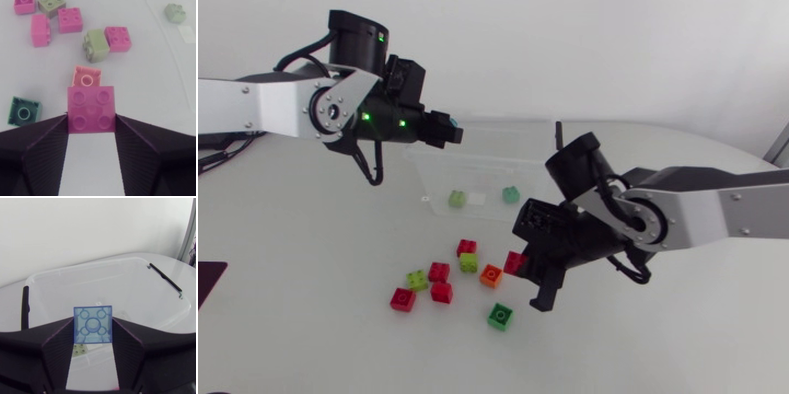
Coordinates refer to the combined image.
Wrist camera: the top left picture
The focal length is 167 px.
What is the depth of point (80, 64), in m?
0.215
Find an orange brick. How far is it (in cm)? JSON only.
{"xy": [85, 76], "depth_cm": 18.9}
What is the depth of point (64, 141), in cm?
9.2
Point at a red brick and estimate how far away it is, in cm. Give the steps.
Position in the image: (91, 108)
Edge pixels: (67, 109), (114, 109)
Size in the image = 114 - 67 = 47 px
Physical size ≈ 2.9 cm
Distance from the camera = focal length · physical size / size in the image = 167 · 2.9 / 47 = 10.3 cm
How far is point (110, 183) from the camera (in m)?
0.166
